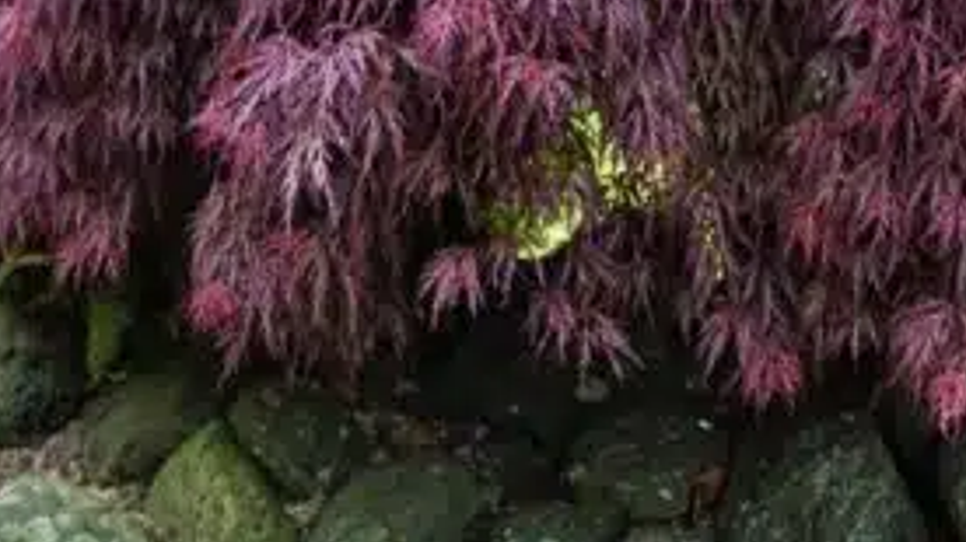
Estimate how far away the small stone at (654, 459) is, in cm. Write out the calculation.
Endpoints: (565, 465), (725, 465)
Actual span: about 29.3 cm
Apparent span = 725 - 565 = 160 px
Focal length: about 2020 px
Distance = focal length * actual span / apparent span = 2020 * 29.3 / 160 = 369.9 cm
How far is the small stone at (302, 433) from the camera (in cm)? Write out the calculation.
Endpoints: (245, 387), (333, 487)
Actual span: about 25.6 cm
Apparent span = sqrt((333 - 245)^2 + (487 - 387)^2) = 133 px
Distance = focal length * actual span / apparent span = 2020 * 25.6 / 133 = 388.8 cm
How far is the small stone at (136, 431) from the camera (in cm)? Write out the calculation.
Endpoints: (81, 478), (195, 368)
Actual span: about 31.4 cm
Apparent span = sqrt((195 - 81)^2 + (478 - 368)^2) = 158 px
Distance = focal length * actual span / apparent span = 2020 * 31.4 / 158 = 401.4 cm
